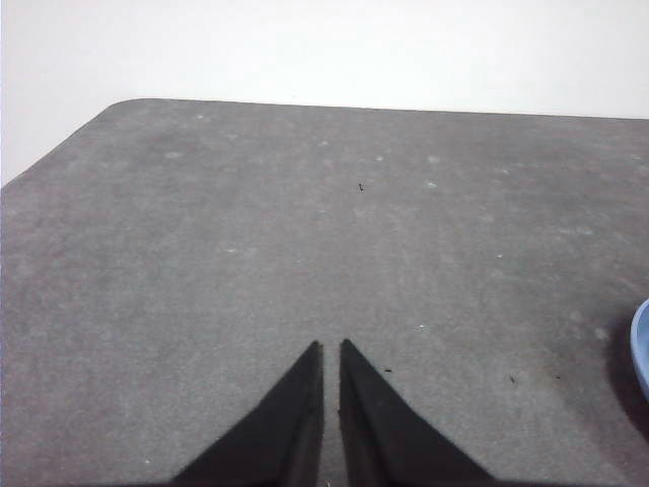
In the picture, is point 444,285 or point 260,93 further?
point 260,93

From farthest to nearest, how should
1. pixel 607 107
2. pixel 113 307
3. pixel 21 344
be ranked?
pixel 607 107, pixel 113 307, pixel 21 344

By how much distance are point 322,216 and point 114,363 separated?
21.7cm

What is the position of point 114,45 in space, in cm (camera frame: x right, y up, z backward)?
(-30.8, 28.1, -65.3)

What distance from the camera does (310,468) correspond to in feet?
0.33

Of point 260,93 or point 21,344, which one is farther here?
point 260,93

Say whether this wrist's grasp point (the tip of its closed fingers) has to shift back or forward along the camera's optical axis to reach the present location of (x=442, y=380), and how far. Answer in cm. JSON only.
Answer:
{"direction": "forward", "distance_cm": 14.5}

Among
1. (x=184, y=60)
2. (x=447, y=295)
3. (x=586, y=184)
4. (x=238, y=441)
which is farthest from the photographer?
(x=184, y=60)

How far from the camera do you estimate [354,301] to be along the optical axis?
0.32 m

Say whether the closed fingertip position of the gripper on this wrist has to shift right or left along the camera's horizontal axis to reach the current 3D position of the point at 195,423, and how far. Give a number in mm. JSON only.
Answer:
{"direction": "left", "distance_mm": 71}

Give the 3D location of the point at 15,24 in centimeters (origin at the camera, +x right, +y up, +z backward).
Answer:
(-43.6, 30.3, -63.2)

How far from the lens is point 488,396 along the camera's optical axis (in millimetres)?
260

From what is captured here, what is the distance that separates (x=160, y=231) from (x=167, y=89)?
0.38 m

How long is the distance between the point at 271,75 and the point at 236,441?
67.2cm

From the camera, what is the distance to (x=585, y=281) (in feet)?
1.18

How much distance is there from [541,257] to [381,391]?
334 mm

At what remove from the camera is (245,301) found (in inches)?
12.49

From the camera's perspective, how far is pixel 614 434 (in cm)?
24.3

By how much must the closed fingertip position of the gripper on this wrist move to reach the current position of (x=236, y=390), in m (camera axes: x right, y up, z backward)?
(-0.054, -0.051, -0.132)

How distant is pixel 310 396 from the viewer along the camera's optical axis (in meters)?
0.09

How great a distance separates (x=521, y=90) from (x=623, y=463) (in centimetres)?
60.8

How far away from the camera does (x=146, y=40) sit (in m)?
0.65

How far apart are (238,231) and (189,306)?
3.93 inches

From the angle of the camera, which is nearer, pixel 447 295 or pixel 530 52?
pixel 447 295

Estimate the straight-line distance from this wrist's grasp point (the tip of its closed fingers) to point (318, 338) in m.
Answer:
0.17

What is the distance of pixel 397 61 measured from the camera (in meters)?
0.68

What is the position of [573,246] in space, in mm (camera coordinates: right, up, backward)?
(210, -2, -403)
